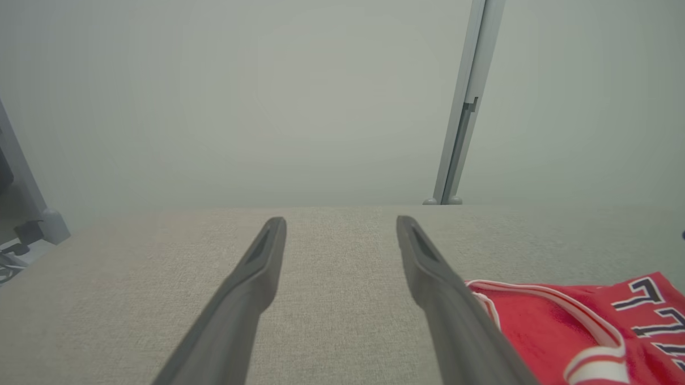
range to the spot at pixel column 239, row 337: 6.6 centimetres
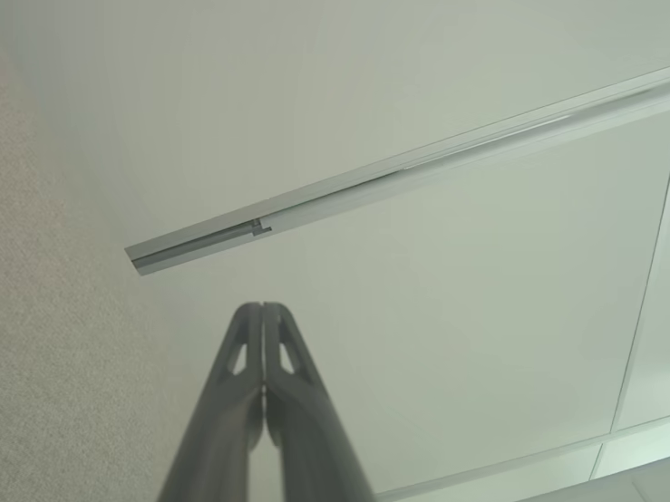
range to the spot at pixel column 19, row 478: 18.2 centimetres
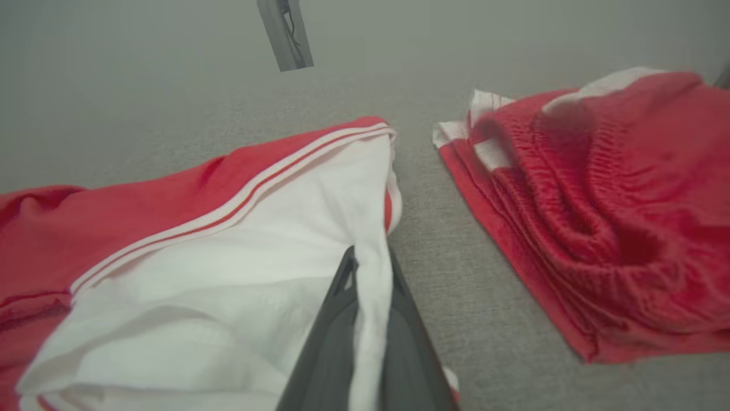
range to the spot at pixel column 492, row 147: 14.0 centimetres
